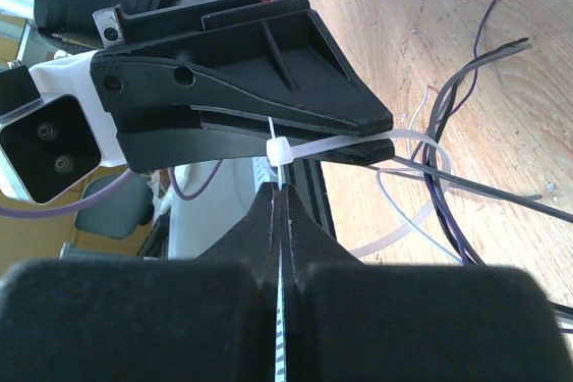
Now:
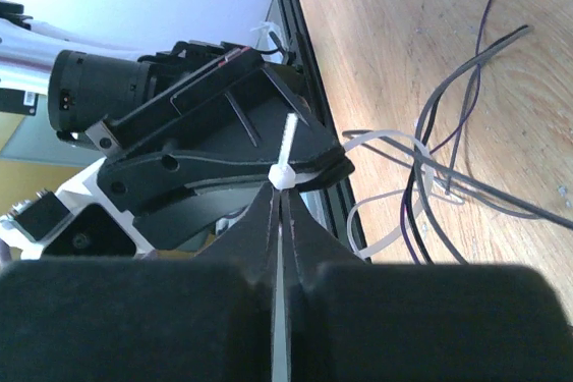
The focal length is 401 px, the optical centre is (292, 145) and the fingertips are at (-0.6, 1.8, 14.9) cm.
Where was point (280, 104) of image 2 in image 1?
[316, 56]
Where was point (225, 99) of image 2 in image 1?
[260, 30]
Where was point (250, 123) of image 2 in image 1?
[285, 65]
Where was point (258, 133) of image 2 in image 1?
[292, 78]
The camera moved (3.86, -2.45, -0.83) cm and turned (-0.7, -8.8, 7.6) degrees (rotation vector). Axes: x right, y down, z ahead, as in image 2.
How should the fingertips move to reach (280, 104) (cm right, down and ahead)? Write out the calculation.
Match in image 1: (316, 56)
Lens distortion: small
Corrected for the turn = (316, 56) rotated by (0.7, 8.8, -7.6) degrees = (366, 43)
Parallax in x = 366 − 280 = 86 px
Pixels from centre = 366 − 292 = 74 px
Depth = (focal length × move right − pixels from centre × move ahead) / parallax = (401 × 3.86 − 74 × (-0.83)) / 86 = (1547.86 − (-61.42)) / 86 = 1609.28 / 86 = 18.7 cm
Right of the camera = (x − centre x) × depth / focal length = (280 − 292) × 18.7 / 401 = -0.6 cm
Down from the camera = (y − centre y) × depth / focal length = (104 − 145) × 18.7 / 401 = -1.9 cm
Offset = (right, down, depth) − fingertips = (-0.6, -1.9, 18.7) − (-0.6, 1.8, 14.9) = (0.0, -3.7, 3.8) cm
Between the fingers? no
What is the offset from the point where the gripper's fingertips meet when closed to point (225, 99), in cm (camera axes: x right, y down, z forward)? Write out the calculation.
Match in image 1: (260, 30)
Lens distortion: small
Corrected for the turn = (260, 30) rotated by (0.7, 8.8, -7.6) degrees = (306, 26)
Parallax in x = 306 − 225 = 81 px
Pixels from centre = 306 − 292 = 14 px
Depth = (focal length × move right − pixels from centre × move ahead) / parallax = (401 × 3.86 − 14 × (-0.83)) / 81 = (1547.86 − (-11.62)) / 81 = 1559.48 / 81 = 19.3 cm
Right of the camera = (x − centre x) × depth / focal length = (225 − 292) × 19.3 / 401 = -3.2 cm
Down from the camera = (y − centre y) × depth / focal length = (99 − 145) × 19.3 / 401 = -2.2 cm
Offset = (right, down, depth) − fingertips = (-3.2, -2.2, 19.3) − (-0.6, 1.8, 14.9) = (-2.6, -4.0, 4.4) cm
Between the fingers? no
